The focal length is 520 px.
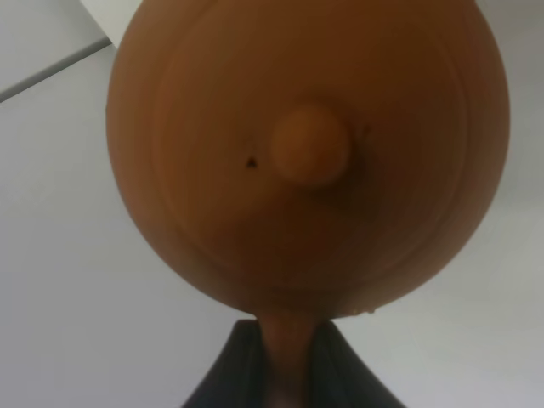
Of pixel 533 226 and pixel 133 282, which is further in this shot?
pixel 133 282

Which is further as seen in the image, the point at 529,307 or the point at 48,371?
the point at 48,371

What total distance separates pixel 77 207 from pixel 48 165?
29mm

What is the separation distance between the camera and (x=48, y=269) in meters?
0.30

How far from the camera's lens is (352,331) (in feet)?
0.93

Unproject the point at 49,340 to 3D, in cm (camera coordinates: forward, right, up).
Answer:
(30.3, -12.8, -8.1)

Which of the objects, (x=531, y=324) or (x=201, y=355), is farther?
(x=201, y=355)

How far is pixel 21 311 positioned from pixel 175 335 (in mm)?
89

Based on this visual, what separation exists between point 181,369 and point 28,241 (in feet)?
0.39

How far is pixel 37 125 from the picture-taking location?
0.30 meters

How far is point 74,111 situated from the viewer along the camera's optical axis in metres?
0.30

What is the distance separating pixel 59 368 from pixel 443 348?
215mm

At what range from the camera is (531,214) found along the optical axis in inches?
7.67

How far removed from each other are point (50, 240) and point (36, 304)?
1.48 inches

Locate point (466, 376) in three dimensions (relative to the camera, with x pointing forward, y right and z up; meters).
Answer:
(0.263, 0.098, -0.088)

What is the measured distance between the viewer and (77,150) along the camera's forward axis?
302 mm

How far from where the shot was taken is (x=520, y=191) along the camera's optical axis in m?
0.19

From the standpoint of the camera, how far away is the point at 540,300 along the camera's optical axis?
0.22 m

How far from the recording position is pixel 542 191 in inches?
7.33

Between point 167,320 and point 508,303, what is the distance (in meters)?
0.19

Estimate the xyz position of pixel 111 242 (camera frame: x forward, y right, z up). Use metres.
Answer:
(0.307, -0.094, -0.024)
